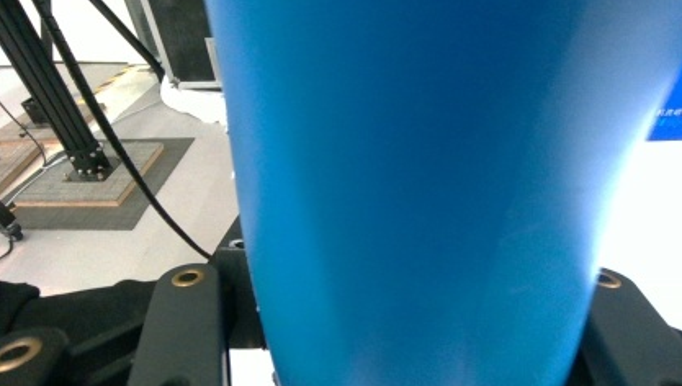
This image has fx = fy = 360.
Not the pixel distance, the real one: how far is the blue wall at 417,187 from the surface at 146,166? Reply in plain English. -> I get 1651 millimeters.
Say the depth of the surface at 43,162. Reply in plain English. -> It's 1512 millimeters away.
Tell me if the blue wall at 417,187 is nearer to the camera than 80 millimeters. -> Yes
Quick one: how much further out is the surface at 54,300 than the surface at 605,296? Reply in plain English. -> Looks like 257 millimeters.
